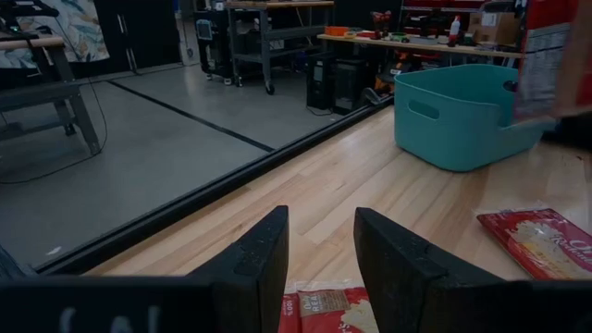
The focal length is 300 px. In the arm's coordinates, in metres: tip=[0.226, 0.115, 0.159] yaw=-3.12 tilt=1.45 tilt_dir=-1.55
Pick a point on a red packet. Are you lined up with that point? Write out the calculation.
Red packet: at (548, 244)
Where the gripper would land, going straight down: below the image
Gap right in the image: about 0.255 m
Gap up in the image: about 0.153 m
Image right, in the arm's axes = (cos(yaw), sin(yaw)) = (cos(-3.12), sin(-3.12)) = (-1.000, -0.022)
Image up, in the arm's axes = (-sin(yaw), cos(yaw)) = (0.022, -1.000)
Move = gap right * image right + gap up * image up = 0.255 * (-1.000, -0.022) + 0.153 * (0.022, -1.000) = (-0.252, -0.159) m
Goal = tip + move = (0.226, 0.115) + (-0.252, -0.159) = (-0.026, -0.044) m
Length of the move = sqrt((-0.252)^2 + (-0.159)^2) = 0.298 m
Lined up (within 0.02 m)? 0.298 >= 0.02, so no
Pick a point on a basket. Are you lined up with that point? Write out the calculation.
Basket: at (455, 129)
Where the gripper would land, going straight down: below the image
Gap right in the image: about 0.218 m
Gap up in the image: about 0.320 m
Image right, in the arm's axes = (cos(yaw), sin(yaw)) = (cos(-3.12), sin(-3.12)) = (-1.000, -0.022)
Image up, in the arm's axes = (-sin(yaw), cos(yaw)) = (0.022, -1.000)
Move = gap right * image right + gap up * image up = 0.218 * (-1.000, -0.022) + 0.320 * (0.022, -1.000) = (-0.211, -0.325) m
Goal = tip + move = (0.226, 0.115) + (-0.211, -0.325) = (0.015, -0.210) m
Length of the move = sqrt((-0.211)^2 + (-0.325)^2) = 0.387 m
Lined up (within 0.02 m)? 0.387 >= 0.02, so no
